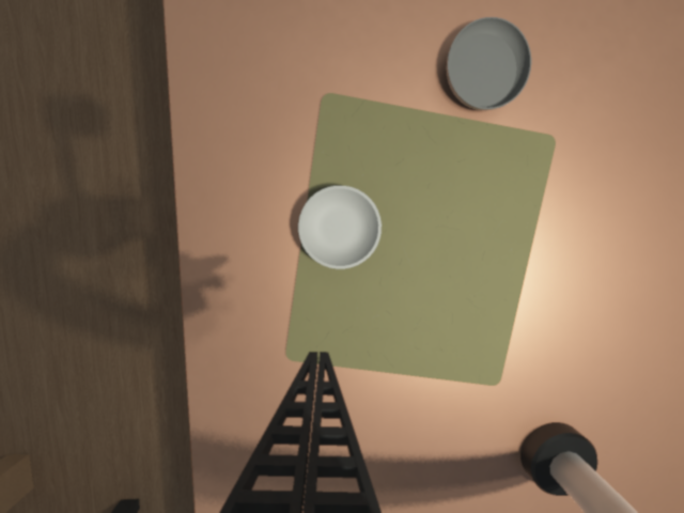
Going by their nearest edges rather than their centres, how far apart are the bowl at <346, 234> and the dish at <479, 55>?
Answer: 0.148 m.
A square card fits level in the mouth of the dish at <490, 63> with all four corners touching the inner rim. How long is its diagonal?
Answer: 0.090 m.
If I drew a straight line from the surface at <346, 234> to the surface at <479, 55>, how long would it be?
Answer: 0.249 m.
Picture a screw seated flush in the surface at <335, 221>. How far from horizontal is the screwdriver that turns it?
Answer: 90 degrees.
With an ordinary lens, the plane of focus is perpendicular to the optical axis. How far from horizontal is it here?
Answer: 7 degrees.
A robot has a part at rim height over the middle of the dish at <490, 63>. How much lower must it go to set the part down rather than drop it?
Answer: 0.012 m.
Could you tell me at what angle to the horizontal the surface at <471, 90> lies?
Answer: 0 degrees.
